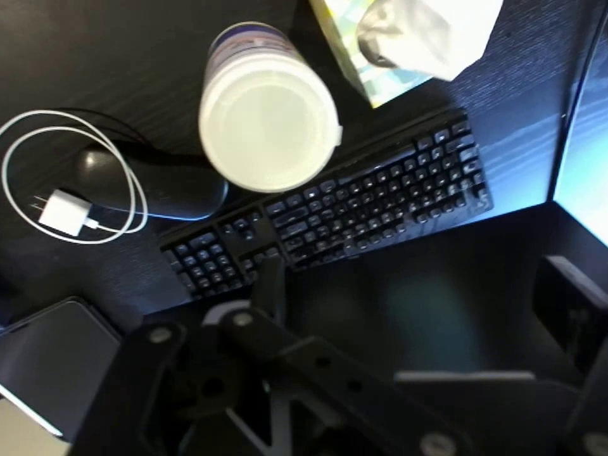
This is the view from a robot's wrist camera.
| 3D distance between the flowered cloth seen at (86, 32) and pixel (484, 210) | flowered cloth not visible |
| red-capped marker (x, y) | not in the image |
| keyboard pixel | (355, 202) |
